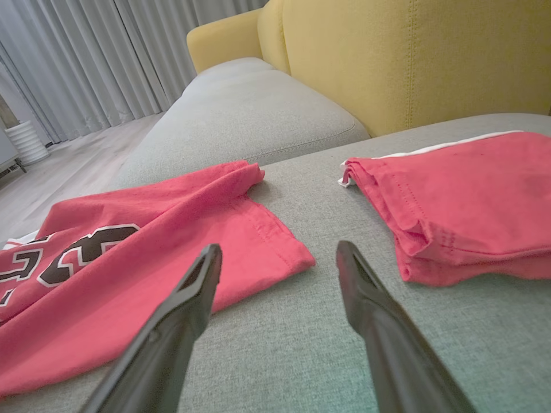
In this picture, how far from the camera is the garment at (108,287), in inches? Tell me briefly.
The garment at (108,287) sits 7.9in from the camera.
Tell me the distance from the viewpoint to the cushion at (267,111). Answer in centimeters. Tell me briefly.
From the viewpoint of this photo, the cushion at (267,111) is 66.6cm away.
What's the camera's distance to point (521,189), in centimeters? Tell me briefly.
The depth of point (521,189) is 16.6cm.
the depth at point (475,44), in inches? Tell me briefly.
The depth of point (475,44) is 17.0in.
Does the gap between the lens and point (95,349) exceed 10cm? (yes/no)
Yes.
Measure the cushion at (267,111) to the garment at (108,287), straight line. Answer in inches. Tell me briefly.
Straight-line distance, the cushion at (267,111) to the garment at (108,287): 21.7in.
